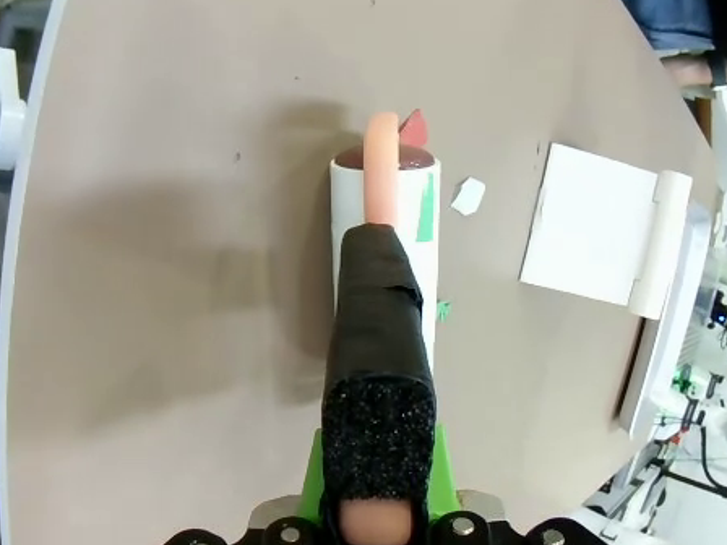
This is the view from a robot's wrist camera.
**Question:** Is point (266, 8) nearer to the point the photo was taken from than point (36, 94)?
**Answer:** No.

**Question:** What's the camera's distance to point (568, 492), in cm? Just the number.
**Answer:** 70.3

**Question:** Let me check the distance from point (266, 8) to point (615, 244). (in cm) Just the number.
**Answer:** 30.4

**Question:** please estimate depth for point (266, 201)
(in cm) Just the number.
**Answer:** 22.5

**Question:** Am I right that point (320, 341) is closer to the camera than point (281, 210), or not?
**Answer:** No.

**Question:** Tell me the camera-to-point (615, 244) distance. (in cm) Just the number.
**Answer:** 40.0

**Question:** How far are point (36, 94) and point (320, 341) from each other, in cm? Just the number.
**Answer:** 16.5

